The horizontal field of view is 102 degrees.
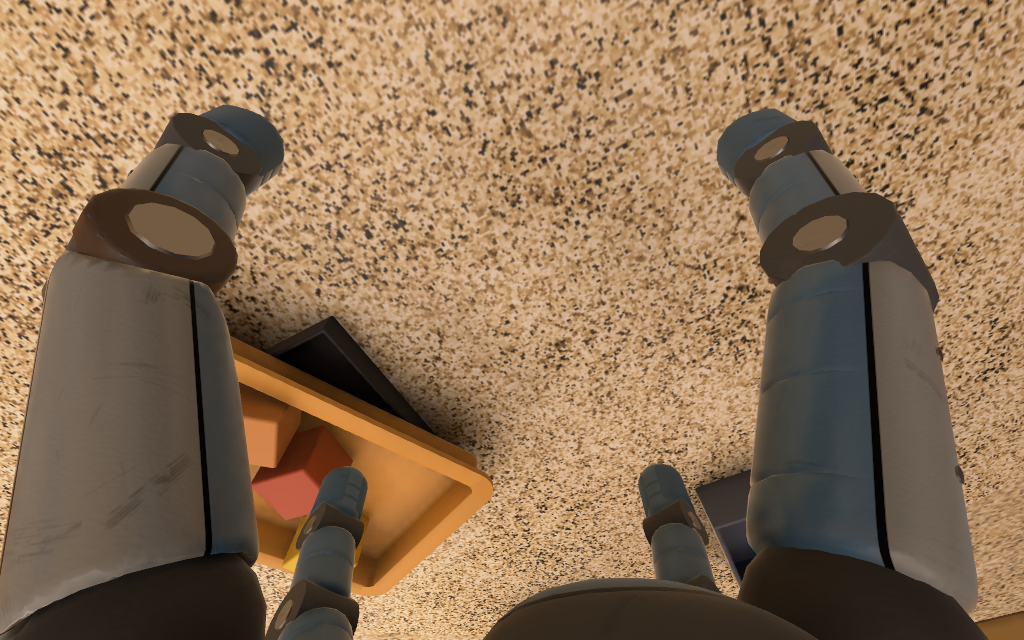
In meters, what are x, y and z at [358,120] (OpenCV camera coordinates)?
(-0.080, -0.104, 0.218)

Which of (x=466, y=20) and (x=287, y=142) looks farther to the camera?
(x=287, y=142)

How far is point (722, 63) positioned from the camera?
211mm

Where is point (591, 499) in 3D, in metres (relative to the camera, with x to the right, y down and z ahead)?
(0.072, 0.164, 0.382)

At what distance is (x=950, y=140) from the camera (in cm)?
23.4

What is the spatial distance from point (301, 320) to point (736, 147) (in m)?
0.26

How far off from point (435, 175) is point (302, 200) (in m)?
0.08

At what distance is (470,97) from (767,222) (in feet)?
0.56

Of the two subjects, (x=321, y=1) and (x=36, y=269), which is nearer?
(x=321, y=1)

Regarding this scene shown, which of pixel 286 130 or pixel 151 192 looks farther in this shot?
pixel 286 130

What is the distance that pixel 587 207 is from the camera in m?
0.25

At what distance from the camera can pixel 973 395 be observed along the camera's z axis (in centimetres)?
33.4

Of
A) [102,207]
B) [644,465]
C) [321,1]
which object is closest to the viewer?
[102,207]

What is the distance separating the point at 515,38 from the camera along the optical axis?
0.20 meters

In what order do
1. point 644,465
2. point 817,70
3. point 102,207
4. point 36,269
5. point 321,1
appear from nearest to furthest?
point 102,207, point 321,1, point 817,70, point 36,269, point 644,465

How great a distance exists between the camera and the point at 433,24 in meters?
0.20

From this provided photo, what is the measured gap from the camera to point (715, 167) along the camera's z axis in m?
0.24

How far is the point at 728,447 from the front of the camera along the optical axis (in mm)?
354

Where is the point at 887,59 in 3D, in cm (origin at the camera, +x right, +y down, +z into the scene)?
(19.1, -13.2, 21.3)

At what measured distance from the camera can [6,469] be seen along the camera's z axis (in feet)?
1.10

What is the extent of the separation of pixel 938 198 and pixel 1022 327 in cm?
14.6

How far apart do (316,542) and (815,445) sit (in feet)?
0.57

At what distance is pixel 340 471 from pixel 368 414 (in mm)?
80
